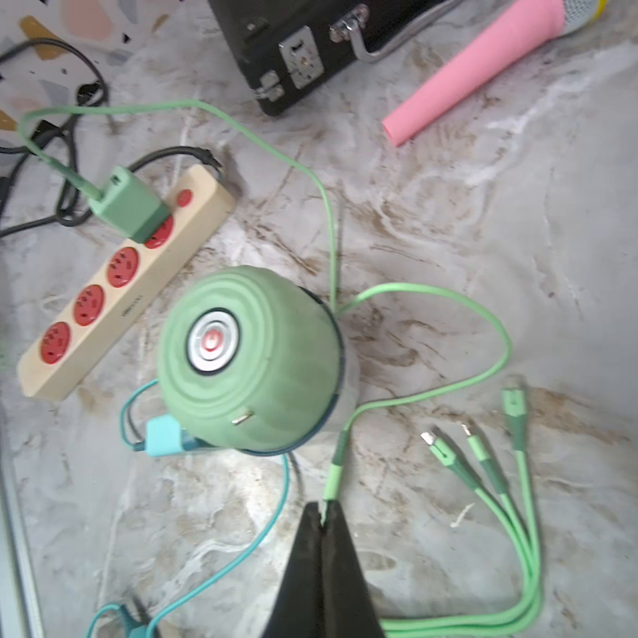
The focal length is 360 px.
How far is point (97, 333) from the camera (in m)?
0.318
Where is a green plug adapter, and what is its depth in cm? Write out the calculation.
Location: (129, 207)
Edge pixels: (113, 227), (147, 185)
Size in pixels = √((147 − 113)² + (227 − 185)²) = 54 px
Real size ≈ 4.2 cm
Distance from the camera = focal length × real size / size in pixels = 360 × 4.2 / 54 = 28.0 cm
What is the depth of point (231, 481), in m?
0.257
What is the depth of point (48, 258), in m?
0.413
